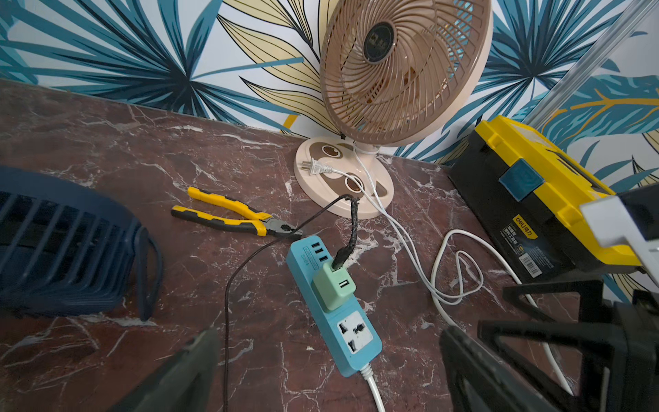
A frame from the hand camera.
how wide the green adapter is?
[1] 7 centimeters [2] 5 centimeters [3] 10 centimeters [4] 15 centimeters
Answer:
2
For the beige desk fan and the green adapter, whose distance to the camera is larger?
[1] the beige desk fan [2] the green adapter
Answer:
1
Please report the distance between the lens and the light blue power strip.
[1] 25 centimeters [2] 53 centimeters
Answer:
1
